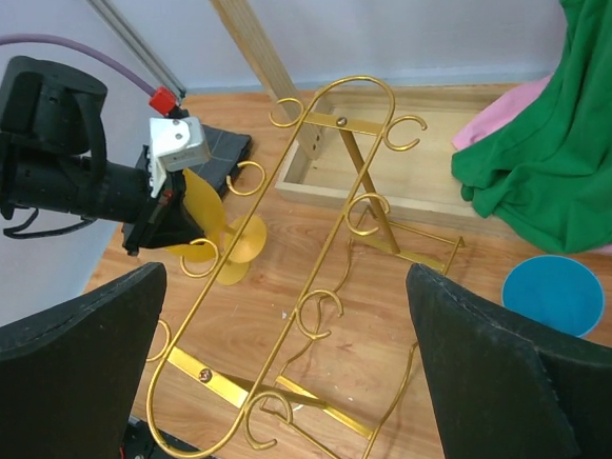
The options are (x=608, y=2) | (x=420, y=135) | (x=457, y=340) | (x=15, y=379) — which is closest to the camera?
(x=15, y=379)

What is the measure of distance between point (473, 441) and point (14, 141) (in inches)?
14.32

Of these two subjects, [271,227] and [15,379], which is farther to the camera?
[271,227]

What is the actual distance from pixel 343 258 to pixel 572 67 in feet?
1.30

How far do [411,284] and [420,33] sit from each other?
687 millimetres

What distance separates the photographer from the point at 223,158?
84.1 centimetres

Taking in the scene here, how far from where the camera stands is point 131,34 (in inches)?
36.62

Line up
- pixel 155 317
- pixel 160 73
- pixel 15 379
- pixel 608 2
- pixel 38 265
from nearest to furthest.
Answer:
1. pixel 15 379
2. pixel 155 317
3. pixel 608 2
4. pixel 38 265
5. pixel 160 73

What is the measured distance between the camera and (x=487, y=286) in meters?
0.56

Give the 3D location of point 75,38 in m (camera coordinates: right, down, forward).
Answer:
(-0.494, -0.409, 0.855)

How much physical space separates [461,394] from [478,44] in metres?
0.74

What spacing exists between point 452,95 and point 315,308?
1.383 ft

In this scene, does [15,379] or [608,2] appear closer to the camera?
[15,379]

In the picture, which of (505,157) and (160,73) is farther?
(160,73)

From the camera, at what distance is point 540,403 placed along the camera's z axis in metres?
0.07

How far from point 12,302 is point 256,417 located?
56.7cm

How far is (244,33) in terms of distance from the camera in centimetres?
53.7

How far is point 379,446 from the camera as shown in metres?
0.53

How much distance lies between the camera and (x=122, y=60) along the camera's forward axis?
95.2 cm

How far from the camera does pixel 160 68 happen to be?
3.328 ft

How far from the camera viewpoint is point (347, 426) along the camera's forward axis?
1.804 feet

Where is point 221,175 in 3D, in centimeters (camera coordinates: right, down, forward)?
(-16.9, -10.9, 81.9)

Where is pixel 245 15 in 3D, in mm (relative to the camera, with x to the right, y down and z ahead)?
(-80, -284, 533)
